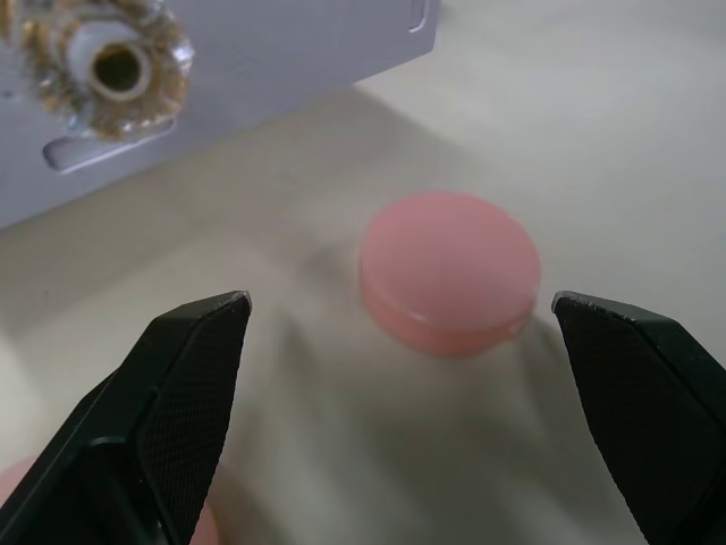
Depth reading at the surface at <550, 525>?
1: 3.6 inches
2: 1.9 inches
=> 1: 3.6 inches
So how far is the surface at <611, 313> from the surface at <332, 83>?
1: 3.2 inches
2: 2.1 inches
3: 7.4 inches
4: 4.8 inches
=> 1: 3.2 inches
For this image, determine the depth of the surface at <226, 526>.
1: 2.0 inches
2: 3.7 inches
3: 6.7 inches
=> 2: 3.7 inches
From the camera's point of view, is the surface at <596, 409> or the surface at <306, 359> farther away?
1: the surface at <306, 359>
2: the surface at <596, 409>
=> 1: the surface at <306, 359>
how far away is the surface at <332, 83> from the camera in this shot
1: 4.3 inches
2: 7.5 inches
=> 1: 4.3 inches
